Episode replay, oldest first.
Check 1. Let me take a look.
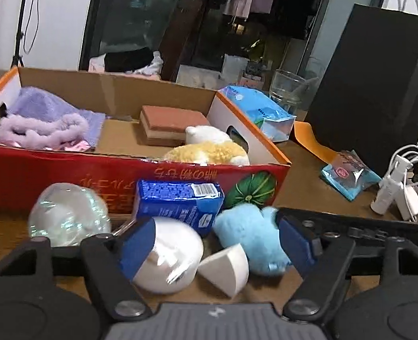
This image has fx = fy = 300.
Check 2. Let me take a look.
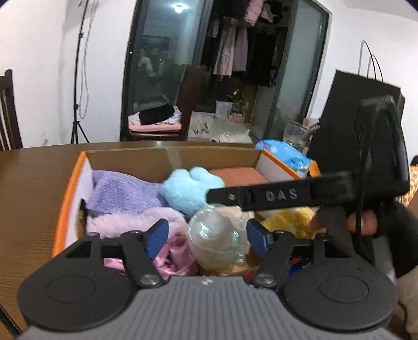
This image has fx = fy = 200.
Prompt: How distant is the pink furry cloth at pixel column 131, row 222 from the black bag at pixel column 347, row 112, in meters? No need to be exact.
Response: about 0.57 m

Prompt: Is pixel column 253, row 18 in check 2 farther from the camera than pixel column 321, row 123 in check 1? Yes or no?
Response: yes

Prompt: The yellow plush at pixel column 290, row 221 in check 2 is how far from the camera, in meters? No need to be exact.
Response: about 0.22 m

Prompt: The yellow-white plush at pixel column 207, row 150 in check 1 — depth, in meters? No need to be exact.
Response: about 0.31 m

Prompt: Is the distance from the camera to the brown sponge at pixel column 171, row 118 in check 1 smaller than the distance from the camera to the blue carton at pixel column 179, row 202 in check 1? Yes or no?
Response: no

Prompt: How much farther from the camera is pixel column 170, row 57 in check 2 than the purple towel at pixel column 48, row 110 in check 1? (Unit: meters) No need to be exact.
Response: 1.20 m

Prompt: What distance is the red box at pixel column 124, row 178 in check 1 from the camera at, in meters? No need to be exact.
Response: about 0.24 m

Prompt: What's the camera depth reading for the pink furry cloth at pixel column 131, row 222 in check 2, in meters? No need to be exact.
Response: about 0.18 m

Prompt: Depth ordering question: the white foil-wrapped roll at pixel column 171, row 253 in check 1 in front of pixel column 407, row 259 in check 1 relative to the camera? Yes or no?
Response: no

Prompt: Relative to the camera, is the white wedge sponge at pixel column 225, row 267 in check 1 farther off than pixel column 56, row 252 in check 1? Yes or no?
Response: yes

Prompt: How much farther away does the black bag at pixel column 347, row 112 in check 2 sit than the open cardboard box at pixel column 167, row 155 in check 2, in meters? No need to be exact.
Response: about 0.12 m

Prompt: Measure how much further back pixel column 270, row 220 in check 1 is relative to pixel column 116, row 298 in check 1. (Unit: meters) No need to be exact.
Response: about 0.21 m

